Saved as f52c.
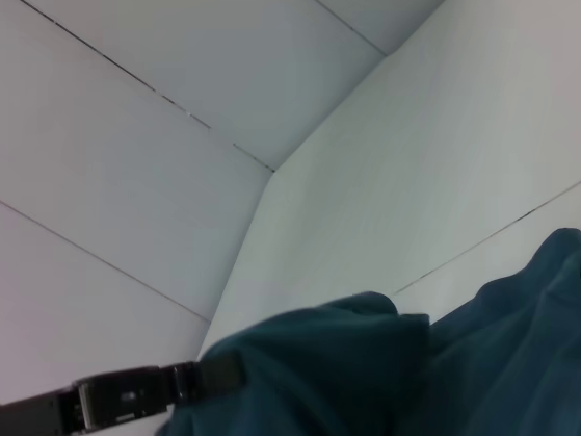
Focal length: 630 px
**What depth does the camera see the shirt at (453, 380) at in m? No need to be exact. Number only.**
0.44

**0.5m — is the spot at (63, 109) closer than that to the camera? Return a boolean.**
False

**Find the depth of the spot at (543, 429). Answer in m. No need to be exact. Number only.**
0.35

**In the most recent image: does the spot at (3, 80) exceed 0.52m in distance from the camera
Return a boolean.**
True

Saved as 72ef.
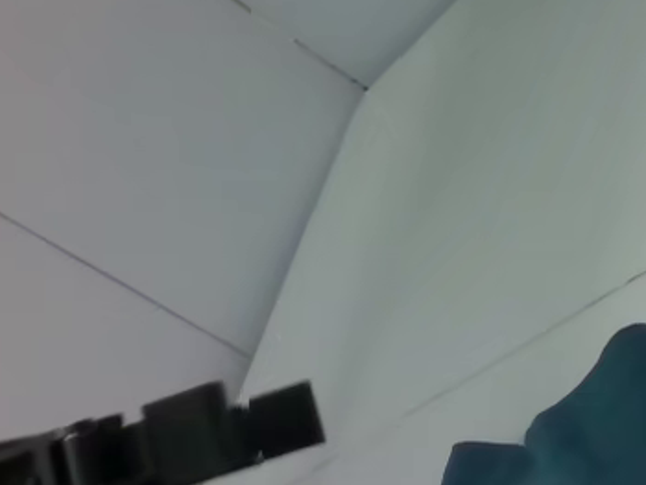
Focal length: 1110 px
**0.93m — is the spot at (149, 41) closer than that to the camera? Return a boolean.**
False

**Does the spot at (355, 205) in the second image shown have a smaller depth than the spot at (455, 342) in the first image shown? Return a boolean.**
False

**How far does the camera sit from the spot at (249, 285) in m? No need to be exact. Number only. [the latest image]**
1.21

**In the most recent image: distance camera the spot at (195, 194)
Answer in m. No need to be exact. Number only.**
1.22

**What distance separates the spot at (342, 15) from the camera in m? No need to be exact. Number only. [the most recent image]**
1.30

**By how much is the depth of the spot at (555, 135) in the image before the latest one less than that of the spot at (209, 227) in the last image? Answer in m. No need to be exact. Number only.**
0.70

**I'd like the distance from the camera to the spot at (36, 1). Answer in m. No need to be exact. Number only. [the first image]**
1.20

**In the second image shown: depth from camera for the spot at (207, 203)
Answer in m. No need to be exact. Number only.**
1.22

